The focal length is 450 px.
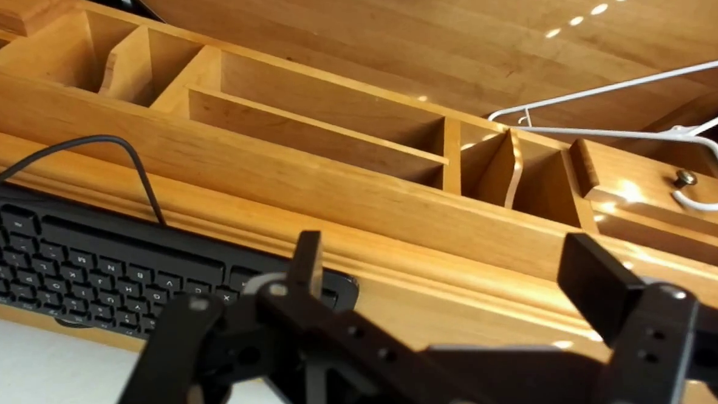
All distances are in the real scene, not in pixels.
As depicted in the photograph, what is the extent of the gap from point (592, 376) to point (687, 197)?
484mm

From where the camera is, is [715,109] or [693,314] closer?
[693,314]

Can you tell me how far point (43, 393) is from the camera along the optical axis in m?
0.420

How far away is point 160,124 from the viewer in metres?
0.294

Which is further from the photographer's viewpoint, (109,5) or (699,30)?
(109,5)

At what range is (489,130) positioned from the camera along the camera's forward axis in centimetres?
50.8

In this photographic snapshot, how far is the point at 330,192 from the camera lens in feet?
1.017

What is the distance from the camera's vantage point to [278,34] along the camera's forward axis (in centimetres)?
63.1

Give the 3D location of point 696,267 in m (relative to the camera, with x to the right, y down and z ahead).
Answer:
(0.250, 0.049, 0.333)

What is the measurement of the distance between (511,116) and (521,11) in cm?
15.2

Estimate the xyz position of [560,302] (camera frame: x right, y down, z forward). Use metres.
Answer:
(0.136, 0.068, 0.303)

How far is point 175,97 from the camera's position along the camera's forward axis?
41.2cm

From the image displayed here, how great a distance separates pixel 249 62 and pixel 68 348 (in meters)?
0.349

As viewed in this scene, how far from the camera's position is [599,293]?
136 mm

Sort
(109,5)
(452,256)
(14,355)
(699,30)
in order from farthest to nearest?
(109,5) → (699,30) → (14,355) → (452,256)

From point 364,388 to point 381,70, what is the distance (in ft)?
2.006

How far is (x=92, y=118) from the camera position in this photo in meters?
0.294

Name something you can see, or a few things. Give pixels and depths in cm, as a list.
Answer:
- black keyboard [96,265]: 28.9 cm
